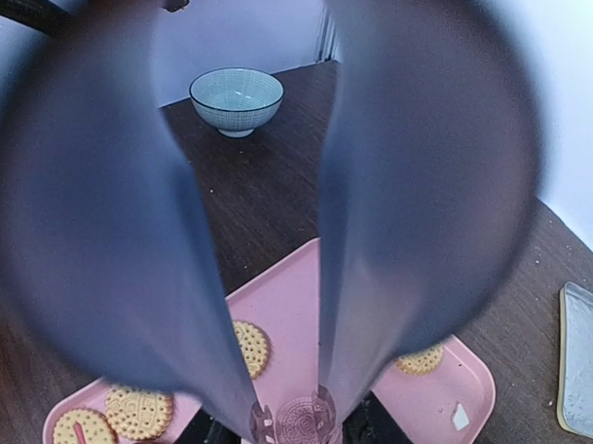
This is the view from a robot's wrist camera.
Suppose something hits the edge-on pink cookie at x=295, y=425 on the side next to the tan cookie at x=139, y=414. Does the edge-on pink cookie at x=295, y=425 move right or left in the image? Right.
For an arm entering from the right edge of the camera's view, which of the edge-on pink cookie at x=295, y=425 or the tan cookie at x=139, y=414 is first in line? The edge-on pink cookie.
